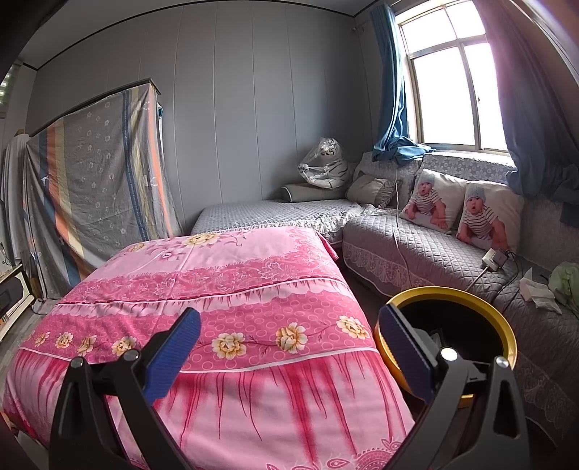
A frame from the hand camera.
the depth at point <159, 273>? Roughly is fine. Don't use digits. Forty-seven centimetres.
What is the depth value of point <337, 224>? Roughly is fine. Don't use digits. One hundred thirty-seven centimetres.
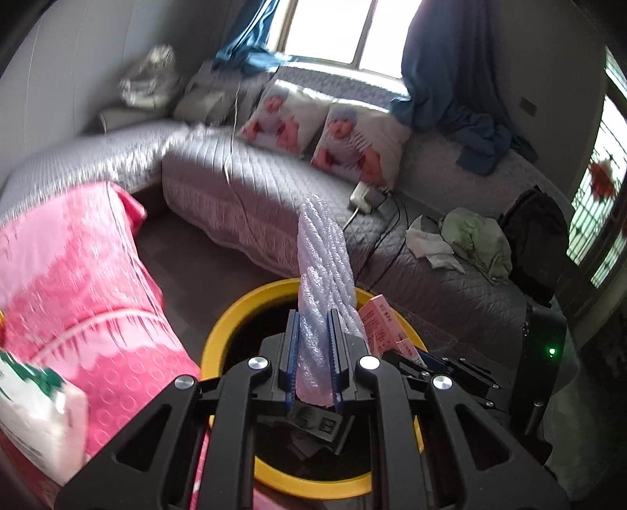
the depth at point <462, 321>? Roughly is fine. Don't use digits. Fifty-seven centimetres.
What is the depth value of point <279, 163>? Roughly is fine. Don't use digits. Ninety-two centimetres.
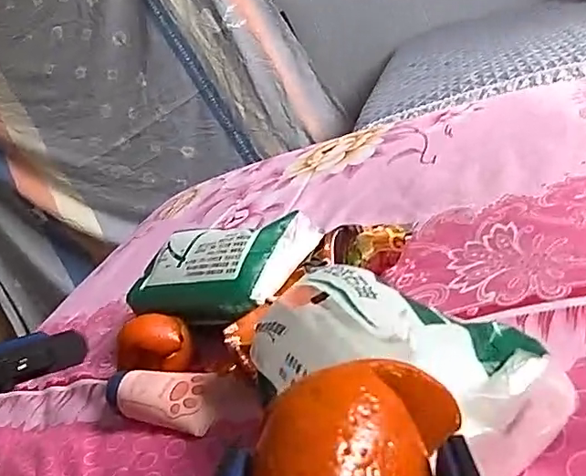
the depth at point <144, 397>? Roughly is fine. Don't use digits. Thirty-five centimetres.
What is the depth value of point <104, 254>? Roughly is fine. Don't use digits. Two hundred three centimetres.
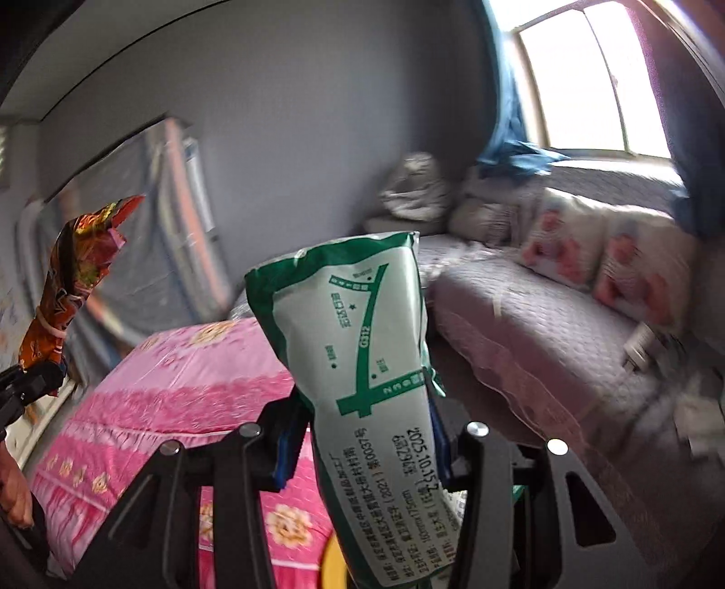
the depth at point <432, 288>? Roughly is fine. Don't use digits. One hundred twenty-one centimetres.
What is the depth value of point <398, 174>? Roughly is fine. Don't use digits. One hundred seventy-one centimetres.
